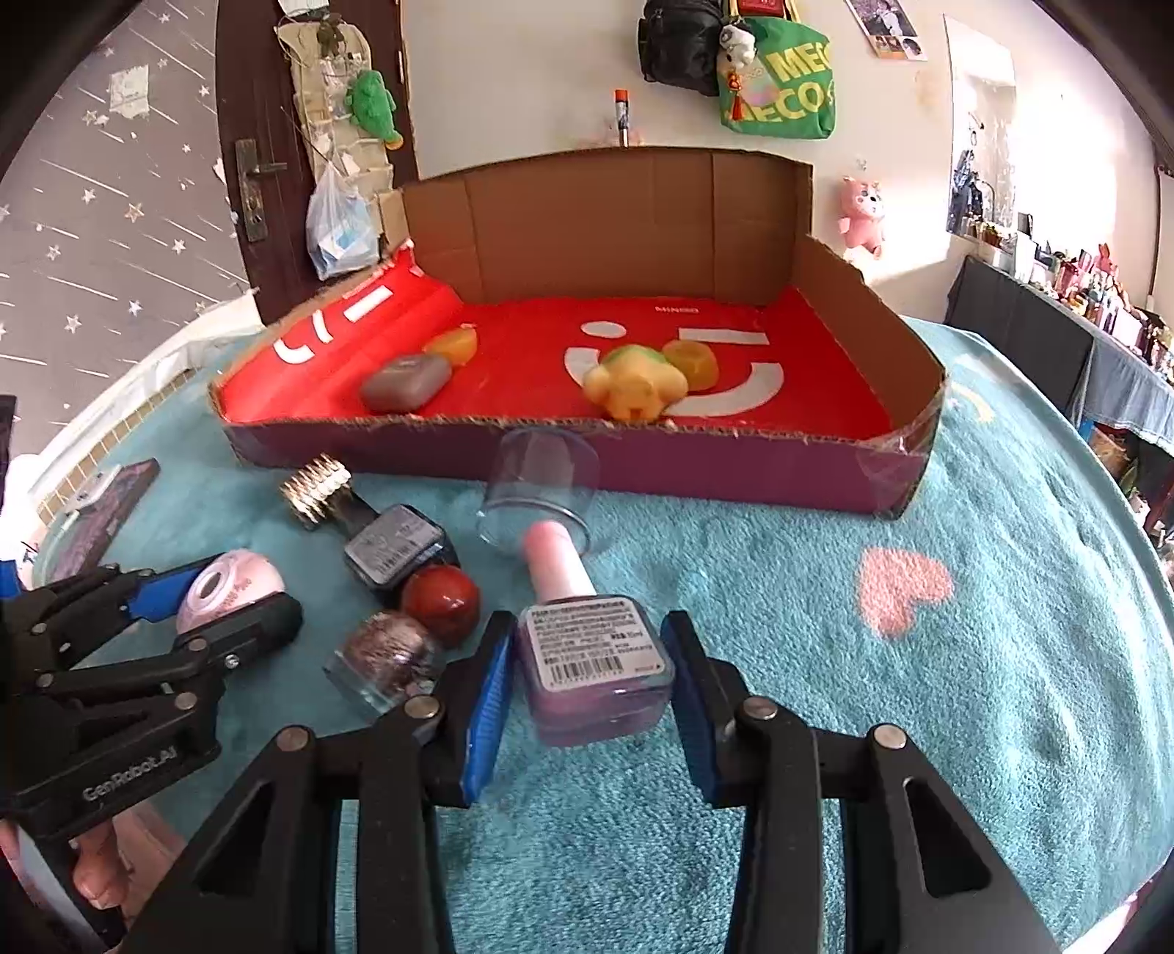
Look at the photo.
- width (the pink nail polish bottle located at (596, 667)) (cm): 3.2
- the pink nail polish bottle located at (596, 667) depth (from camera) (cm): 9.7
